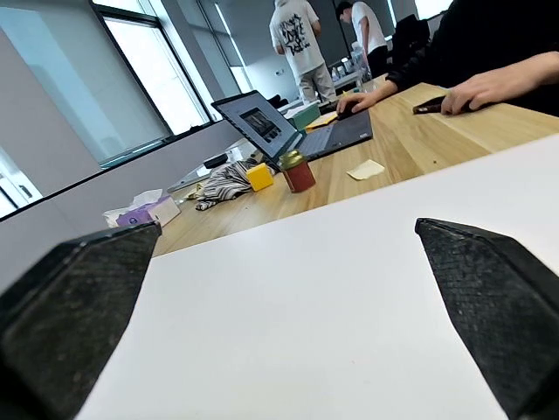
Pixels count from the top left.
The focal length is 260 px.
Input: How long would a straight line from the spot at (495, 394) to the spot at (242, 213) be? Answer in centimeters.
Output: 48.9 cm
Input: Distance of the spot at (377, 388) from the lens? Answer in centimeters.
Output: 15.0 cm
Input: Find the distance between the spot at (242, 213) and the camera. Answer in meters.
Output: 0.531 m
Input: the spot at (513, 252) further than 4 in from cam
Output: no
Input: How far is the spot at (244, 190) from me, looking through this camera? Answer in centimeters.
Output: 65.5 cm
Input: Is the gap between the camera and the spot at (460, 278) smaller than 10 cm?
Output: yes
